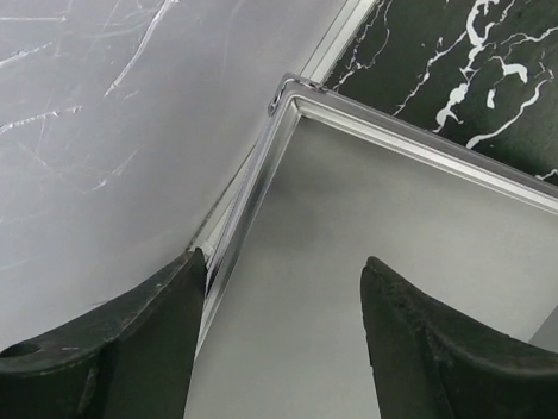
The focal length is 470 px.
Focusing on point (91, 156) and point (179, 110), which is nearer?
point (91, 156)

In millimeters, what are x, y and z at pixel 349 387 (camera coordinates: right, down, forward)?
(34, 86, 224)

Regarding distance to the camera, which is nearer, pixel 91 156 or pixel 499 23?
pixel 91 156

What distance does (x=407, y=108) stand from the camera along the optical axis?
1.004 feet

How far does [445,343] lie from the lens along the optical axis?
7.6 centimetres

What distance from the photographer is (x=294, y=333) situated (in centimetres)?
20.8

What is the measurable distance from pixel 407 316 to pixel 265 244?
104mm

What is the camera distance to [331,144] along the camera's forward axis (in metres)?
0.178

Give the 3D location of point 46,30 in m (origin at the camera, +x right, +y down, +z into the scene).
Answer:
(-0.088, -0.068, 0.175)

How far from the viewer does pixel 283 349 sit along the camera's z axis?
0.210 metres

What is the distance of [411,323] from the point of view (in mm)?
89

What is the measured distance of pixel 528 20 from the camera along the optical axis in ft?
0.868

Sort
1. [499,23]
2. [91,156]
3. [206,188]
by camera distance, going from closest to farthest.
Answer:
1. [91,156]
2. [499,23]
3. [206,188]

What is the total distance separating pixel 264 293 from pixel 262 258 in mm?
16

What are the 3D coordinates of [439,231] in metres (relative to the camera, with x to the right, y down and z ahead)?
(0.068, 0.009, 0.197)

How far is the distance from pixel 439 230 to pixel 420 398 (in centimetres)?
12.4

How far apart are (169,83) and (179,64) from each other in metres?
0.012

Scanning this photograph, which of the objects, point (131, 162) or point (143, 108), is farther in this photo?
point (131, 162)

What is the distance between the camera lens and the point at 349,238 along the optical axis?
0.640 ft

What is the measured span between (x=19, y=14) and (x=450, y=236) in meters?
0.186

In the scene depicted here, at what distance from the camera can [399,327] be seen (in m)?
0.097

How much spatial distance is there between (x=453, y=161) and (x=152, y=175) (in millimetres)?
219

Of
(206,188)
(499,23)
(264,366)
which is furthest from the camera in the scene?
(206,188)
